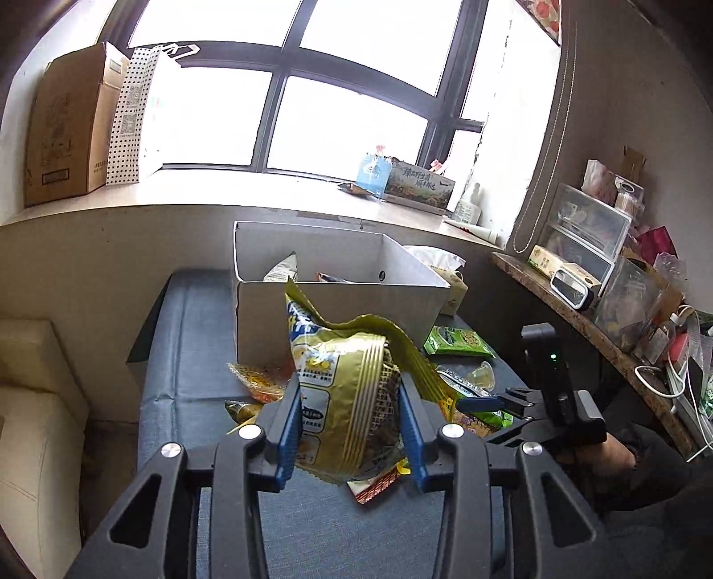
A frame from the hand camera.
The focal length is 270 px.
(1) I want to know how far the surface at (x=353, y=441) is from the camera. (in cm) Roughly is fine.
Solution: Around 9cm.
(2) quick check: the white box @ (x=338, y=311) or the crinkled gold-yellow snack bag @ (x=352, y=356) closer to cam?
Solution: The crinkled gold-yellow snack bag.
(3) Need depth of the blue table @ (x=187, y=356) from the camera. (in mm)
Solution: Around 296mm.
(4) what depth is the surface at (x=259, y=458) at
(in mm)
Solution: Around 69mm.
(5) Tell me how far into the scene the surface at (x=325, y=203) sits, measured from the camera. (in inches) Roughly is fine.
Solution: Around 24in.
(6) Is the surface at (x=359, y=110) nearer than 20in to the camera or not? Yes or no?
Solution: No.
